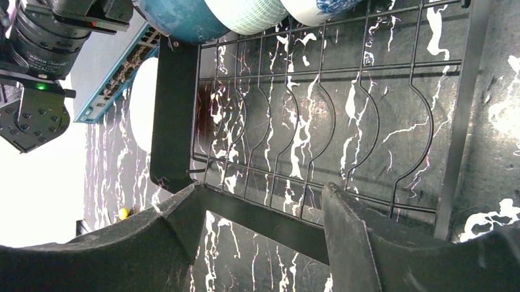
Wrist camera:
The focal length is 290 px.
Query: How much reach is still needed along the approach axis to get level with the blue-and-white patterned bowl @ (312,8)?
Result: About 9.5 centimetres.
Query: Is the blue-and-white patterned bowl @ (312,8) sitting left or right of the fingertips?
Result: Should be right.
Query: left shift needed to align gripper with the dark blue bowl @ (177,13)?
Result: yes
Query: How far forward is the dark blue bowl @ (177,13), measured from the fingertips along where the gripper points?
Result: Roughly 14.3 centimetres.
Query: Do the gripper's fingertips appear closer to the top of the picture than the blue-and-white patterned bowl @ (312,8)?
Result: No.
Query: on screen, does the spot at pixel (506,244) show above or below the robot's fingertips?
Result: In the picture, the spot at pixel (506,244) is below the robot's fingertips.
